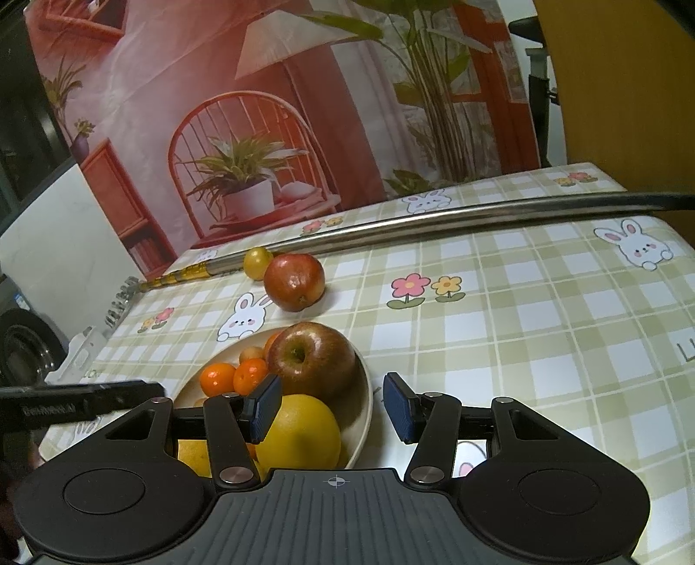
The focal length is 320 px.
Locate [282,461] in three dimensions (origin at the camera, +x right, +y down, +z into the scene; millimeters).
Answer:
(-29, 91, 171)

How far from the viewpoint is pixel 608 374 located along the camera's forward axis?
16.4 centimetres

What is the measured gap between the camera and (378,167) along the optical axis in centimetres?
69.8

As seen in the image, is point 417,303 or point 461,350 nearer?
point 461,350

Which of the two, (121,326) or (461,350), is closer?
(461,350)

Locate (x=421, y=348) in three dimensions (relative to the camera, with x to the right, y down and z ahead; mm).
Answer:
(74, 37, 262)

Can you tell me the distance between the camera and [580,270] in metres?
0.245

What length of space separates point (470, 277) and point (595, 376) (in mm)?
163

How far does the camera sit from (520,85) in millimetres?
497

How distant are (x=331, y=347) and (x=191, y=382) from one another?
16.6 centimetres

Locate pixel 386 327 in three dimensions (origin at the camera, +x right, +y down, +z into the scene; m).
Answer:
(0.050, 0.022, 0.298)

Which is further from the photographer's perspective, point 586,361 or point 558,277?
point 558,277

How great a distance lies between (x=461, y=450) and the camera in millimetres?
180

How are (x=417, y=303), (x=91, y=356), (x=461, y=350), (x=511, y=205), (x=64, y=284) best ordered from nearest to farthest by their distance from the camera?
(x=461, y=350) → (x=417, y=303) → (x=511, y=205) → (x=91, y=356) → (x=64, y=284)

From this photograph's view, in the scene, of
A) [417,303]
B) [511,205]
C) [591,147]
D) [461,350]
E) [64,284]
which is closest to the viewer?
[461,350]

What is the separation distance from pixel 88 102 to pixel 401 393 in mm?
1089

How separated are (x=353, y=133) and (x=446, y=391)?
0.620m

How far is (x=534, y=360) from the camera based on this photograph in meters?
0.206

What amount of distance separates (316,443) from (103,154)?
1.012 metres

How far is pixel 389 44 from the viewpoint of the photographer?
0.505 metres

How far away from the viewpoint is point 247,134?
0.678 metres

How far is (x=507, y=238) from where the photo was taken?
32.7cm

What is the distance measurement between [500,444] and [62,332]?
1824mm
